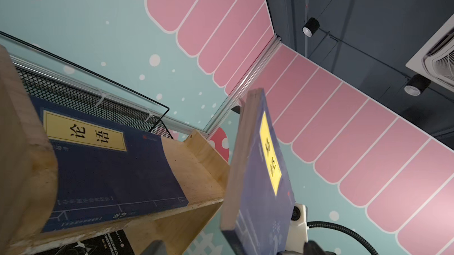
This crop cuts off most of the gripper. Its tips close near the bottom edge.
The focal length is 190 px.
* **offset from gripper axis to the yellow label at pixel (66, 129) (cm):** 18.0 to the left and 0.8 up
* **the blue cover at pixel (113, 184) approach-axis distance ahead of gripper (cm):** 11.4
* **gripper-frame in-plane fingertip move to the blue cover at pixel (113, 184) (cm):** 13.4 to the left and 4.7 down
